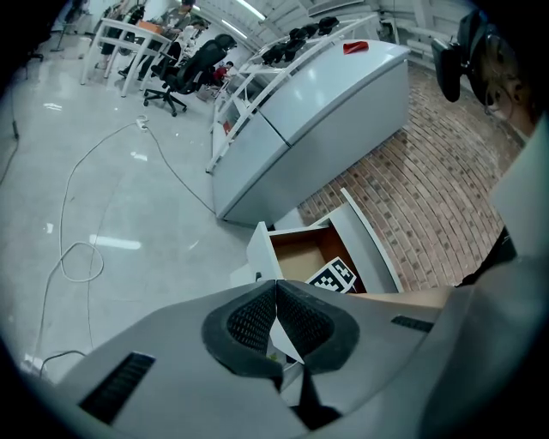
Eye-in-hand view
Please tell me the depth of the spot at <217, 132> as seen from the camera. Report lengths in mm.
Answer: 1326 mm
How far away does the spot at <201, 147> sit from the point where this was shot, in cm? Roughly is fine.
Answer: 123 cm
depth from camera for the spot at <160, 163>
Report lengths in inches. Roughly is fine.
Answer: 31 in
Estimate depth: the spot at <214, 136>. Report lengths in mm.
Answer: 1273 mm
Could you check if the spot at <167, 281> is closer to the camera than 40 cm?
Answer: no
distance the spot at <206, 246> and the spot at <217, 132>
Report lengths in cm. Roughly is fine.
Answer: 137 cm
